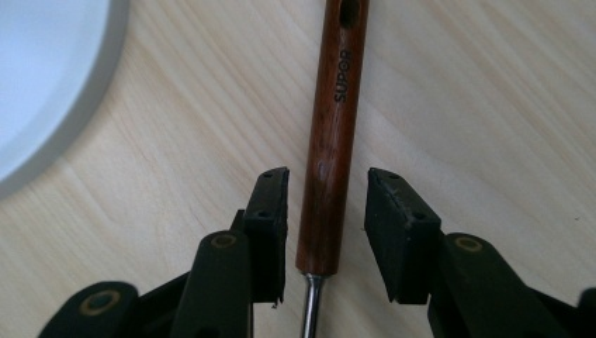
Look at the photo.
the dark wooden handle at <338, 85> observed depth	122mm
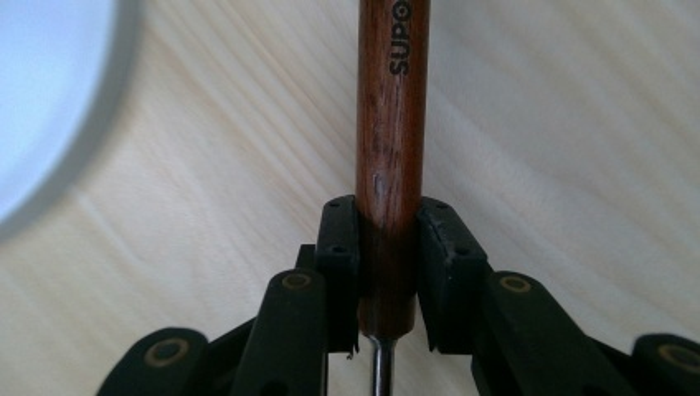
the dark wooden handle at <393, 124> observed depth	82mm
